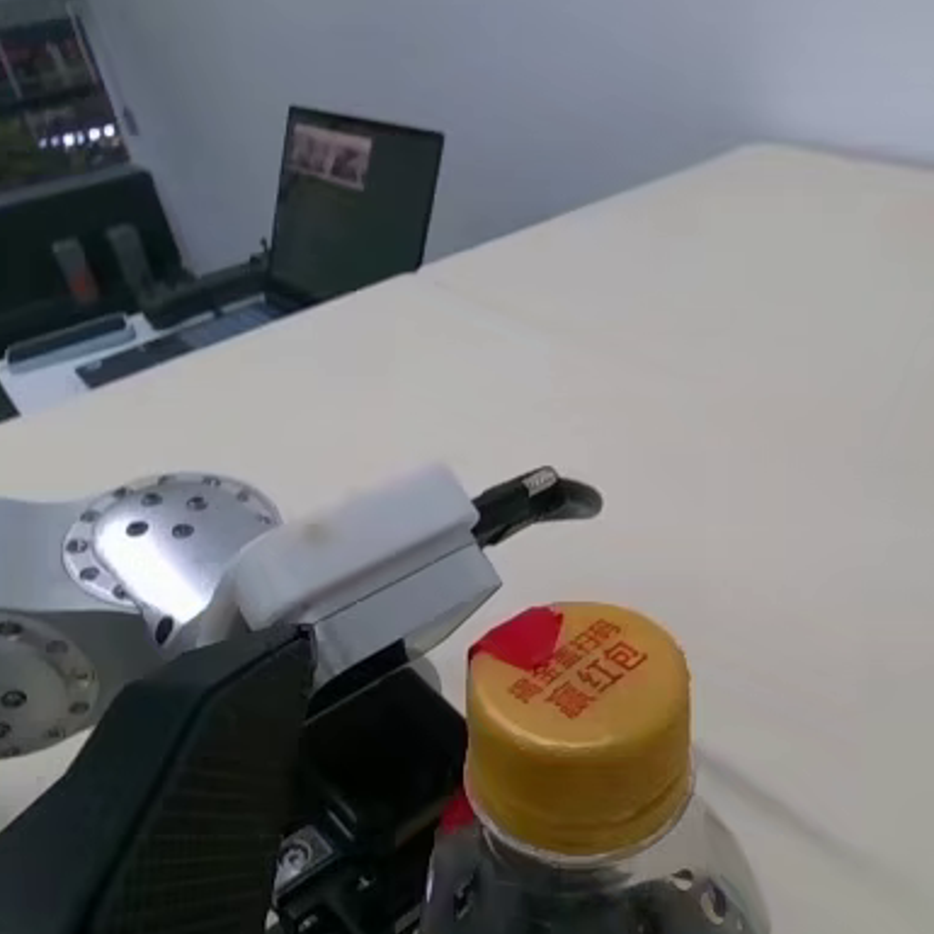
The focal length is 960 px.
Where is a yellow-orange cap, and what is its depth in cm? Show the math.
Position in the image: (581, 724)
Edges: (578, 602), (578, 855)
Apparent span = 855 - 602 = 253 px
Real span ≈ 3.2 cm
Depth = focal length × real span / apparent span = 960 × 3.2 / 253 = 12.1 cm
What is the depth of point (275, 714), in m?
0.09
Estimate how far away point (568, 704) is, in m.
0.11
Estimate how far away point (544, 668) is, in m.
0.12
